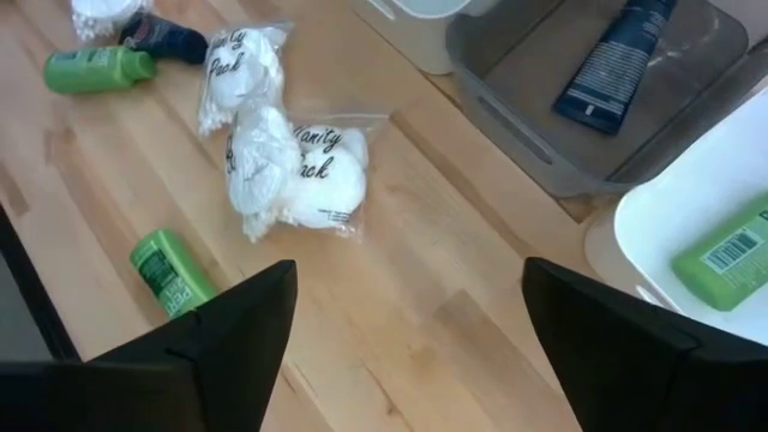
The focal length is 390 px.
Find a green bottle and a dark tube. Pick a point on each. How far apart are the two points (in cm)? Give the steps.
Green bottle: at (91, 70), depth ≈ 34.2 cm
Dark tube: at (593, 102), depth ≈ 26.9 cm
Offset across the image ≈ 40.6 cm
Depth offset = 34.2 - 26.9 = 7.3 cm
Straight-line distance = sqrt(offset across the image^2 + depth offset^2) = sqrt(40.6^2 + 7.3^2) = 41.3 cm
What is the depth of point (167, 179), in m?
0.338
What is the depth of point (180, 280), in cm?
28.7
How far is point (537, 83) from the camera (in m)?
0.290
